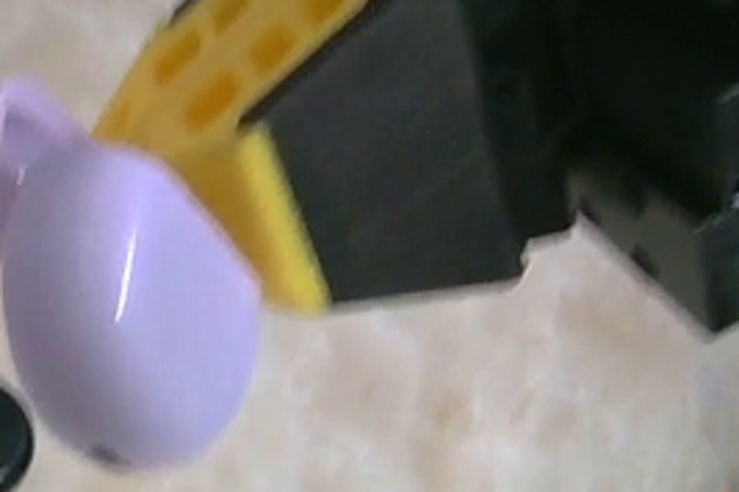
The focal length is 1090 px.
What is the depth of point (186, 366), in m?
0.14
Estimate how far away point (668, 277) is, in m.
0.17
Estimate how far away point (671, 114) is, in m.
0.15
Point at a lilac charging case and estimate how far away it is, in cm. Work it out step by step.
Position in the image: (131, 291)
Opposite edges: (11, 345), (191, 194)
Span in pixels = √((191 − 11)² + (345 − 194)²) = 235 px
Actual span ≈ 2.9 cm
Depth = focal length × actual span ÷ span in pixels = 1090 × 2.9 ÷ 235 = 13.5 cm
